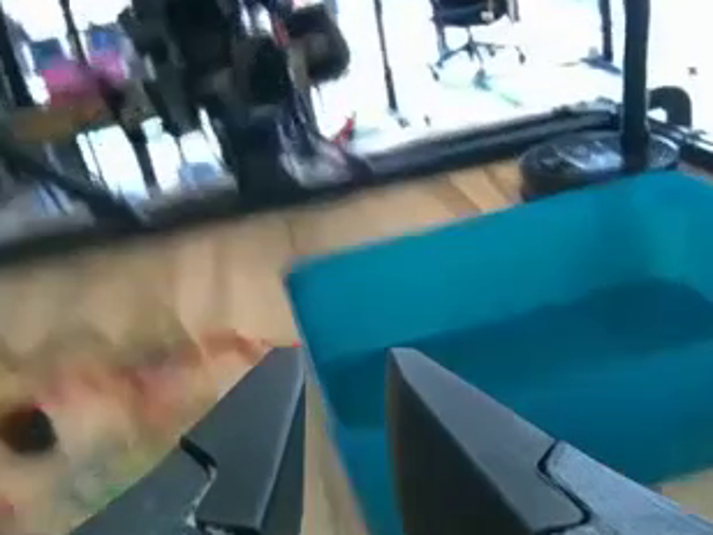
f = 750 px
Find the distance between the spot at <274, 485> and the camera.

The spot at <274, 485> lies at roughly 67 mm from the camera.

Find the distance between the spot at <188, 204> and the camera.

The spot at <188, 204> lies at roughly 747 mm from the camera.

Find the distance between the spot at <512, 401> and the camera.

The spot at <512, 401> lies at roughly 295 mm from the camera.

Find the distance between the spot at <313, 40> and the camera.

The spot at <313, 40> lies at roughly 536 mm from the camera.

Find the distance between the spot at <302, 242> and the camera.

The spot at <302, 242> lies at roughly 666 mm from the camera.

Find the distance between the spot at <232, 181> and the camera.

The spot at <232, 181> lies at roughly 754 mm from the camera.

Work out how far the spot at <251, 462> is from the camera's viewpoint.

From the lens, the spot at <251, 462> is about 71 mm away.

